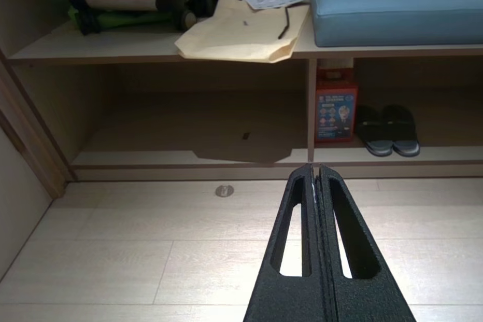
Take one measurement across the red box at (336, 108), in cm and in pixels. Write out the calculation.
True size ≈ 23.1 cm
Edge pixels: (336, 69), (336, 141)
Apparent size = 141 - 69 = 72 px
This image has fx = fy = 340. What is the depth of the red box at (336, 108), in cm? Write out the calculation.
Depth = focal length * true size / apparent size = 340 * 23.1 / 72 = 109.1 cm
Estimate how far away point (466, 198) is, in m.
1.036
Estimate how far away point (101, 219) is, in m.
1.008
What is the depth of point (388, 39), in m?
0.832
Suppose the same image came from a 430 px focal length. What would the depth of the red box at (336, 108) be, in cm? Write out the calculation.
Depth = focal length * true size / apparent size = 430 * 23.1 / 72 = 138.0 cm
